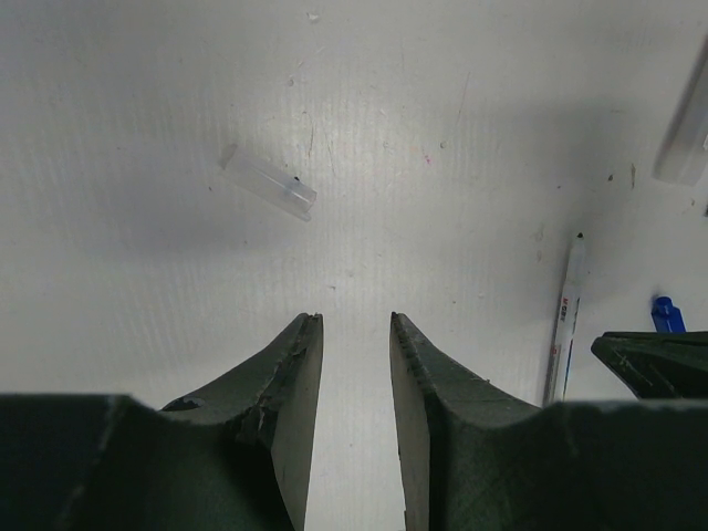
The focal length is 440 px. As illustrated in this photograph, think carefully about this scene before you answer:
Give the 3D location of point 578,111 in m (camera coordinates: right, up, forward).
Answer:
(0.119, 0.084, 0.228)

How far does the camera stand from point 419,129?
20.7 cm

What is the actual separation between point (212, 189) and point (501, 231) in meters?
0.15

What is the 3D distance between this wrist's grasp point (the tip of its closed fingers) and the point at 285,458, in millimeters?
71

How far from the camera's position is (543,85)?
0.22 metres

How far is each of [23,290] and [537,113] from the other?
25.4 cm

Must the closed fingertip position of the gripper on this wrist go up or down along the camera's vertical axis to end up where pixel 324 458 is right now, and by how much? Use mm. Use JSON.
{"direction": "down", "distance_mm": 93}

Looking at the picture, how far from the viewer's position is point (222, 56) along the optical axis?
17.4cm

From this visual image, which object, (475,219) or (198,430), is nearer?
(198,430)

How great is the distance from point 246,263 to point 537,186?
0.525ft

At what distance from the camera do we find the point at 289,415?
83 millimetres

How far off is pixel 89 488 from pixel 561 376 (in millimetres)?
307

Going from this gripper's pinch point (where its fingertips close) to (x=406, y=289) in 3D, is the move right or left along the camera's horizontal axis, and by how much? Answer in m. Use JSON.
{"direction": "right", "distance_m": 0.028}

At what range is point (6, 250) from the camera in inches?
6.88

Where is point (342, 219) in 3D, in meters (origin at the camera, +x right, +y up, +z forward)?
(-0.006, 0.024, 0.211)

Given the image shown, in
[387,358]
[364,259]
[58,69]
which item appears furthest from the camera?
[387,358]

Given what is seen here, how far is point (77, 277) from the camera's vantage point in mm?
185

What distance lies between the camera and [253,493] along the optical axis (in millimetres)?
63

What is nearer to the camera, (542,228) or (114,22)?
(114,22)

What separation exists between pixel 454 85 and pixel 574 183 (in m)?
0.09

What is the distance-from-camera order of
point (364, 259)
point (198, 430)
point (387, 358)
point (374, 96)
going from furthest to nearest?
point (387, 358)
point (364, 259)
point (374, 96)
point (198, 430)

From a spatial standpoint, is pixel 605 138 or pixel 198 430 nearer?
pixel 198 430

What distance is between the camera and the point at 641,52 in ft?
0.75

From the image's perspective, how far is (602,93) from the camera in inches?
9.00

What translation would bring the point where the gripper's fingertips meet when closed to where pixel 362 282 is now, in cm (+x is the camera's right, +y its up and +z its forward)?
(0.4, 1.1, 7.6)

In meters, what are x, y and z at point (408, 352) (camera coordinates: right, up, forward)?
(0.013, -0.020, 0.104)

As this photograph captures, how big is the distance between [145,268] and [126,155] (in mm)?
49
